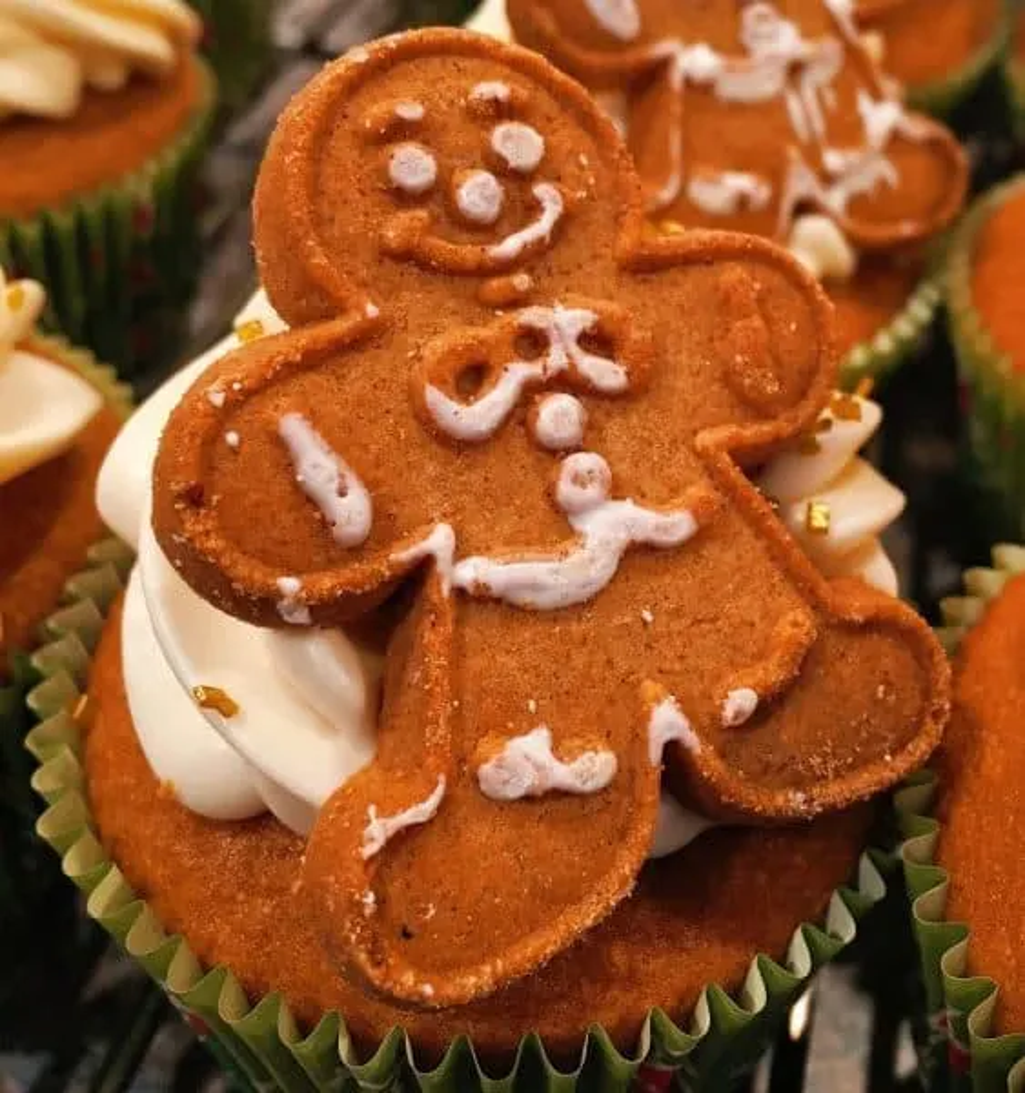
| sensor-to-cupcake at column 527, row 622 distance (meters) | 0.171 |
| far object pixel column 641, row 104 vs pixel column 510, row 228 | pixel column 641, row 104 |
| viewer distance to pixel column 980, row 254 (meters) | 0.255 |
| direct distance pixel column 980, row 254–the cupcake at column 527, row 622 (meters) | 0.105 |
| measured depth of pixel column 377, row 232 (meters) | 0.173 |
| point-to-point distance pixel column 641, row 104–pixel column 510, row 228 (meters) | 0.061 |
